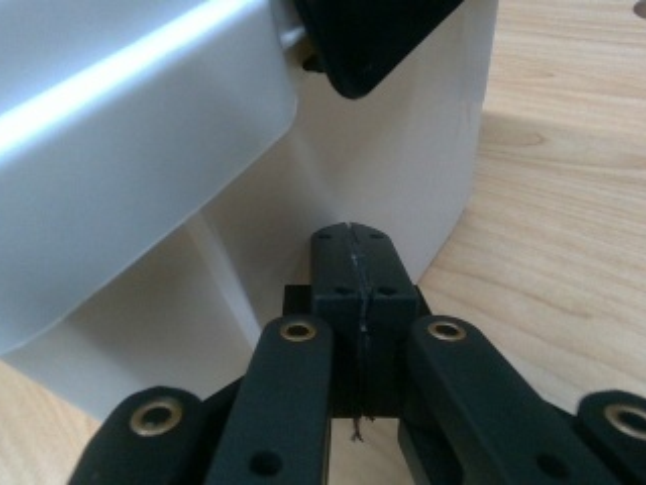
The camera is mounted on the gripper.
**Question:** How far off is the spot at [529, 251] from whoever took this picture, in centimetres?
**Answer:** Roughly 18.2 cm from the viewpoint.

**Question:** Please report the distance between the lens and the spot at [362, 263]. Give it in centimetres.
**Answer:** Depth: 9.3 cm.

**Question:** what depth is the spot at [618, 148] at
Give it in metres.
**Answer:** 0.215 m from the camera.

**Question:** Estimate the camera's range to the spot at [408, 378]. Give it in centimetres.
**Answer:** It's 7.9 cm away.

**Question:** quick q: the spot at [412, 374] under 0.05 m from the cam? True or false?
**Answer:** false

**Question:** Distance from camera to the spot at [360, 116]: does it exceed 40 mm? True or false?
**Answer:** true

